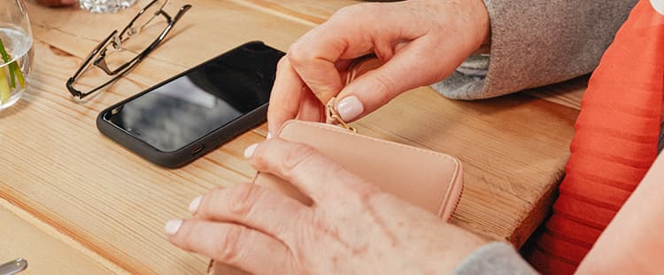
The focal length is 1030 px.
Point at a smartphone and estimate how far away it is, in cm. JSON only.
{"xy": [196, 107], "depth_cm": 66.8}
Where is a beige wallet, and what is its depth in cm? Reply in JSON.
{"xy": [380, 165], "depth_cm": 54.0}
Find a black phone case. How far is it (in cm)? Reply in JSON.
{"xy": [190, 147], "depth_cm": 62.7}
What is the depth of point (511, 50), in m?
0.679
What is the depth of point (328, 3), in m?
0.832
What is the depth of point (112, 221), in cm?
58.4
